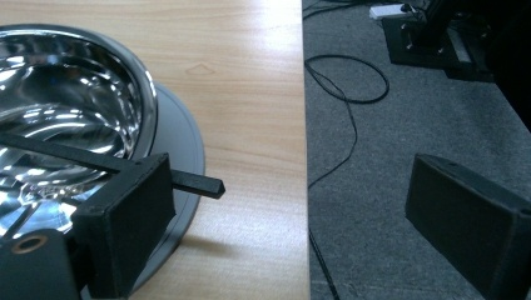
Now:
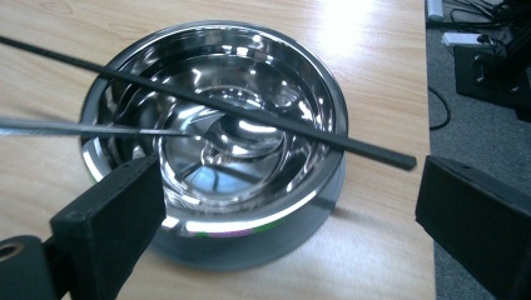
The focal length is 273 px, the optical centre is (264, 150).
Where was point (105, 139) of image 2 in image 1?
out of view
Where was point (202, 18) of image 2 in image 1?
hidden
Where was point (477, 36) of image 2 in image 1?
[400, 6]
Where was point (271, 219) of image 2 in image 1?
hidden
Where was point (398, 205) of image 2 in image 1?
[269, 204]
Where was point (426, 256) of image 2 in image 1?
[300, 257]
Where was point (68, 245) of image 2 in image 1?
on the gripper
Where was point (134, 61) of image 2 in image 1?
out of view
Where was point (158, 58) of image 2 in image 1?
out of view
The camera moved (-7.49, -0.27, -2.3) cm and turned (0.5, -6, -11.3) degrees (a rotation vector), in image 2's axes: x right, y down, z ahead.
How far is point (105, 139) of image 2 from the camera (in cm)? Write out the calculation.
Match in image 1: out of view, so can't triangulate
Depth by eye ≈ 13.1 cm
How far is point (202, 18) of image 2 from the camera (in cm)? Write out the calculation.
Match in image 1: hidden, so can't triangulate
Depth by eye ≈ 25.6 cm
